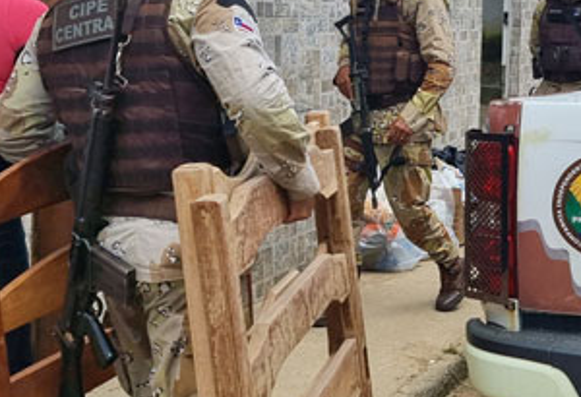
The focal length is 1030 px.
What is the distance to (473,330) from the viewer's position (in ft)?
9.76

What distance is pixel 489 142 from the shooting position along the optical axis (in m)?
2.82

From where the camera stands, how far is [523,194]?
2755 mm

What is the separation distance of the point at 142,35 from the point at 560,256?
1246 mm

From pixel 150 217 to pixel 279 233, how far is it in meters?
3.31

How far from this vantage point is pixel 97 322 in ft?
8.13

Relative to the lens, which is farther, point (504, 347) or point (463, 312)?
point (463, 312)

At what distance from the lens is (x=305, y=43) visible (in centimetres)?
588

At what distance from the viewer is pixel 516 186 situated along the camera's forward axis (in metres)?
2.77

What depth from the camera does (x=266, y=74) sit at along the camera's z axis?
2280mm

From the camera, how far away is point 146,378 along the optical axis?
2.60 m

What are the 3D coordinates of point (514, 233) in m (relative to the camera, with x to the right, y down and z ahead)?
(0.62, 0.10, 2.81)

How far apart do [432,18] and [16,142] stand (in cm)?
275

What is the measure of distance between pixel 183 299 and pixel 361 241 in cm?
373

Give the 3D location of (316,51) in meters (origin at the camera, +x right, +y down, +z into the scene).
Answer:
(0.16, -0.86, 6.00)

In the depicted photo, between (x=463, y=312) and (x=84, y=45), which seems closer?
(x=84, y=45)

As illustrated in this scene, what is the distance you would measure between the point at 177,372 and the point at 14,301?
48 centimetres

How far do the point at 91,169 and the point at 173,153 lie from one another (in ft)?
0.60

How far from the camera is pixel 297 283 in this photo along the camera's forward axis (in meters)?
2.70

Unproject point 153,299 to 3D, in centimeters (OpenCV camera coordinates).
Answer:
(-31, 23, 244)
